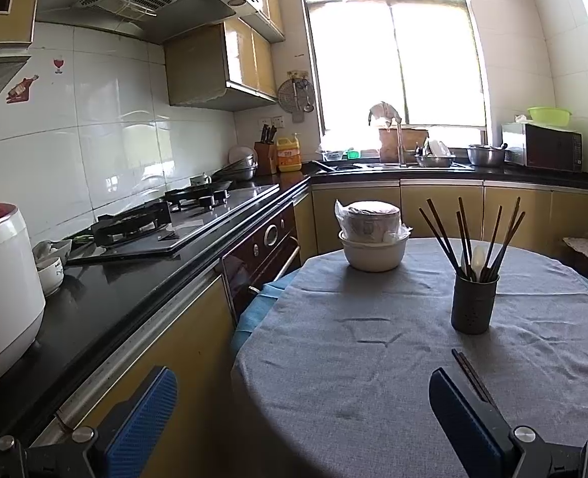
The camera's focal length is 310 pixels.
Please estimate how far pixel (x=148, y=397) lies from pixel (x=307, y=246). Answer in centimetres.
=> Roughly 125.8 cm
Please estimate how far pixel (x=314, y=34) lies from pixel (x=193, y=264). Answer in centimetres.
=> Roughly 193.8 cm
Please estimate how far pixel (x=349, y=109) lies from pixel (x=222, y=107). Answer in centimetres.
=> Roughly 79.5 cm
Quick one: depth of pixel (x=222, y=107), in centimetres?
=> Roughly 170.0 cm
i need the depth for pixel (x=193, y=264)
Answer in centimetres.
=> Roughly 49.4 cm
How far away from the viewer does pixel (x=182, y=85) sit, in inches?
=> Roughly 49.4 in
